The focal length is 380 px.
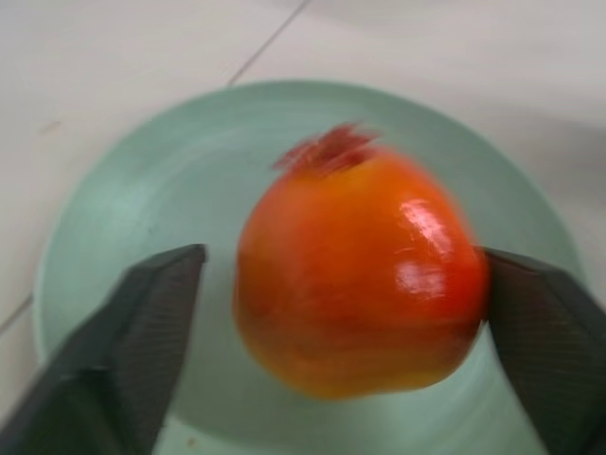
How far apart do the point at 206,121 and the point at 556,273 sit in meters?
0.161

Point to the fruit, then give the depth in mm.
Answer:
(360, 266), 78 mm

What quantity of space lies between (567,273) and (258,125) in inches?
6.01

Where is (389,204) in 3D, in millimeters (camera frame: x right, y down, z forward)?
(19, -5, 81)

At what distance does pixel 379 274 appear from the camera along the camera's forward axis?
0.077 meters

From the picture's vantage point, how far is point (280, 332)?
8.4cm

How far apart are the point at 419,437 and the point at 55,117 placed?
227mm

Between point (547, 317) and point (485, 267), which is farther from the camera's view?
point (485, 267)

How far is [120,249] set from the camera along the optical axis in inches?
5.78

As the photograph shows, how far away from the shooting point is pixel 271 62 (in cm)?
24.6

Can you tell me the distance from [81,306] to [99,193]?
0.050 metres

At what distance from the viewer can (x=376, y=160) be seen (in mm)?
88

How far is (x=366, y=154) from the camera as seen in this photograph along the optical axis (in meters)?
0.089

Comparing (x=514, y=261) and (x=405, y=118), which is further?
(x=405, y=118)

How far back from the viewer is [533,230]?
165 millimetres

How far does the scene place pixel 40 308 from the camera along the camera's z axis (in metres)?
0.124

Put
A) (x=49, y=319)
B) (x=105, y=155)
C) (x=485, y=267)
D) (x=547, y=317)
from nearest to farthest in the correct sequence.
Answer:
(x=547, y=317)
(x=485, y=267)
(x=49, y=319)
(x=105, y=155)

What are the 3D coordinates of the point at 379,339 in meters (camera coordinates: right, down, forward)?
(0.016, 0.023, 0.079)
